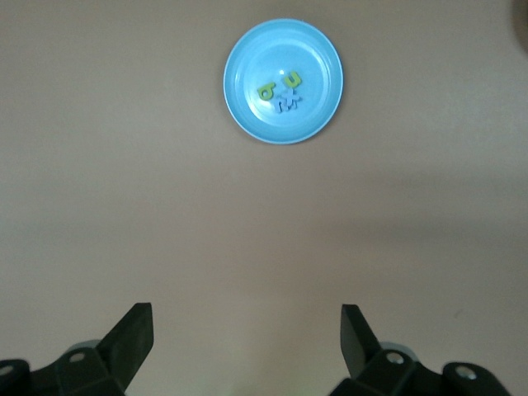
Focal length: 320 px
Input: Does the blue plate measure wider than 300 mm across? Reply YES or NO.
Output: NO
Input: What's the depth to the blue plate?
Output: It's 544 mm away.
